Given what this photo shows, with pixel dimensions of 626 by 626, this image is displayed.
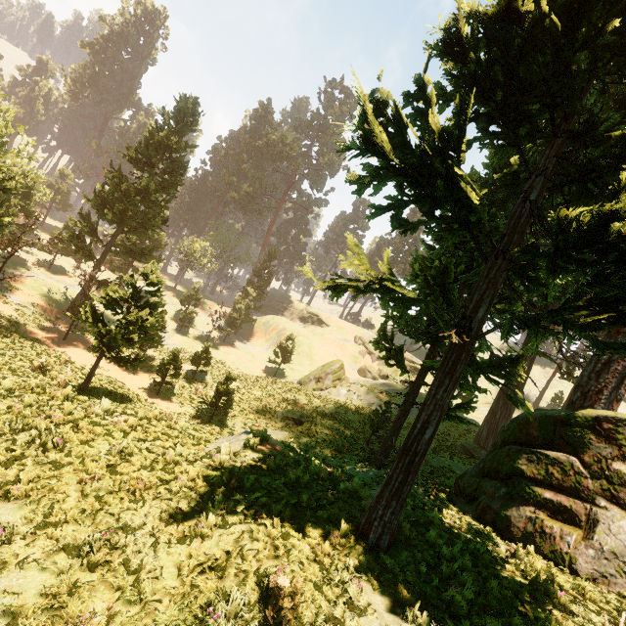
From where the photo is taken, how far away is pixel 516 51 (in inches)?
249

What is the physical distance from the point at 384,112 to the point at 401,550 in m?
9.36

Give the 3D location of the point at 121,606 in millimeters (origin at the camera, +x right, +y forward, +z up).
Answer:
(-2713, 4441, -4171)

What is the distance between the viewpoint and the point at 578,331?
6020 millimetres

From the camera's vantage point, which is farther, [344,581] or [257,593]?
[344,581]

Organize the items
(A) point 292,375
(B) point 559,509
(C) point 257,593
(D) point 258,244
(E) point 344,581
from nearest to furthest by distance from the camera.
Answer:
1. (C) point 257,593
2. (E) point 344,581
3. (B) point 559,509
4. (A) point 292,375
5. (D) point 258,244

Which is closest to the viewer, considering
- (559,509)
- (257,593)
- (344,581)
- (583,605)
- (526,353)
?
(257,593)

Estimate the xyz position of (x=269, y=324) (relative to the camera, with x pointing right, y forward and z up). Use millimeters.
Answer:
(-8035, 57781, -2077)

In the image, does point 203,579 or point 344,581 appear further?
point 344,581

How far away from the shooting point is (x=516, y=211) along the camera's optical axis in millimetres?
7125

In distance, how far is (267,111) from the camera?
2645 inches

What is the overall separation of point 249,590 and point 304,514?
2612 mm

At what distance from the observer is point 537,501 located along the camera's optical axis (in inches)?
428

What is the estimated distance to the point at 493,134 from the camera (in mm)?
7430

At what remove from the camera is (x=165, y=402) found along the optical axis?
21438 millimetres

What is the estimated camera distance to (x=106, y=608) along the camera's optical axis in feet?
14.1

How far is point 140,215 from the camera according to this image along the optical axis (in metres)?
31.5

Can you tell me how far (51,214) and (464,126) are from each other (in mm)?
89091

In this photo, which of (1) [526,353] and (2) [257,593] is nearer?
(2) [257,593]

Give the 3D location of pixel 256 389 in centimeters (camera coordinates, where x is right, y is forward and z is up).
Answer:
(-537, 2988, -733)

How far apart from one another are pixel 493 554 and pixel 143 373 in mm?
25357

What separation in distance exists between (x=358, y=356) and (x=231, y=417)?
42.4m

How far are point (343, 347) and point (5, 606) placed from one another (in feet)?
193
